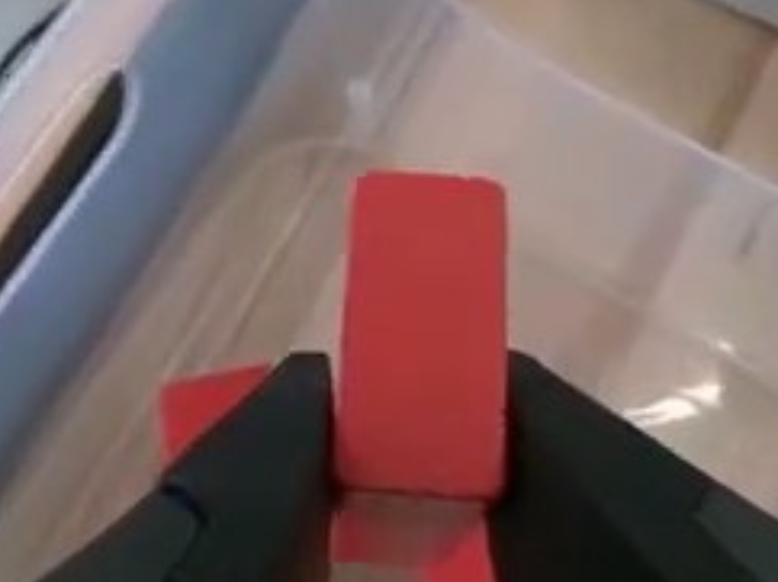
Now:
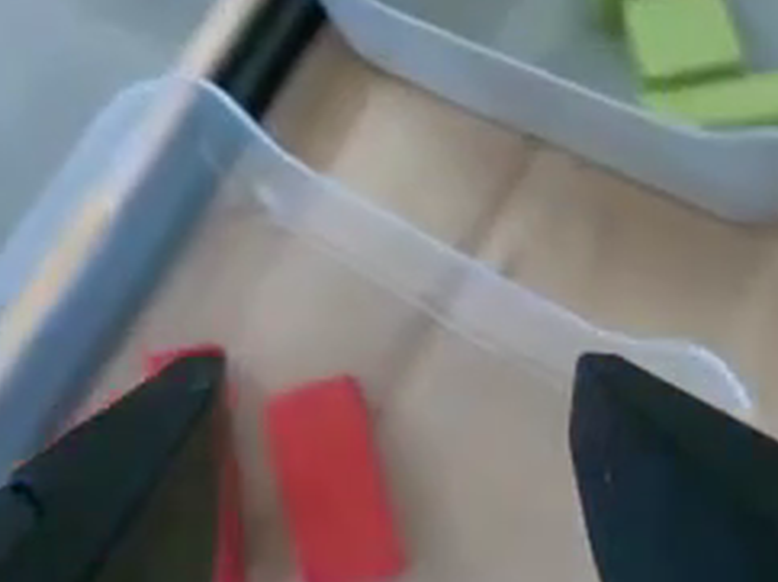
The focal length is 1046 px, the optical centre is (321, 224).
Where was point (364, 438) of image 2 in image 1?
hidden
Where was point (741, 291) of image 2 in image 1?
out of view
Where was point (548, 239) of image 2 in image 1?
out of view
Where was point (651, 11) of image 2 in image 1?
out of view
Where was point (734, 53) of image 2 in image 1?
out of view
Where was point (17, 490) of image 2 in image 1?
on the gripper
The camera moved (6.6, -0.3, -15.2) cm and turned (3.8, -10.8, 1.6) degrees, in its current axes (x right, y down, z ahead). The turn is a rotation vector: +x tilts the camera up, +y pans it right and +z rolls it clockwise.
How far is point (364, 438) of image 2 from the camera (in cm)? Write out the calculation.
In image 1: hidden, so can't triangulate
Depth ~ 31.4 cm
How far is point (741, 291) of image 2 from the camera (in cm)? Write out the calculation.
In image 1: out of view, so can't triangulate
Depth ~ 32.5 cm
